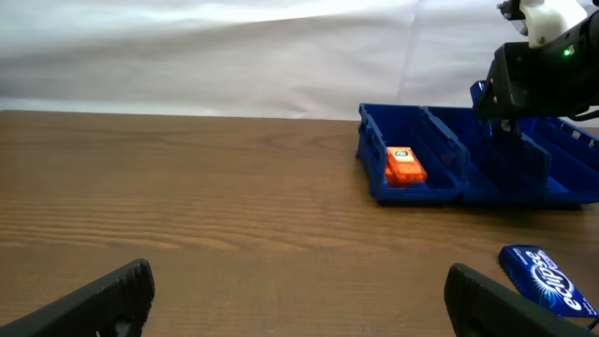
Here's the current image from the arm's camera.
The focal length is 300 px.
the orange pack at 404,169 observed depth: 381 mm
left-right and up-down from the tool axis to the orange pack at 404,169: right: 123 mm, then down: 97 mm
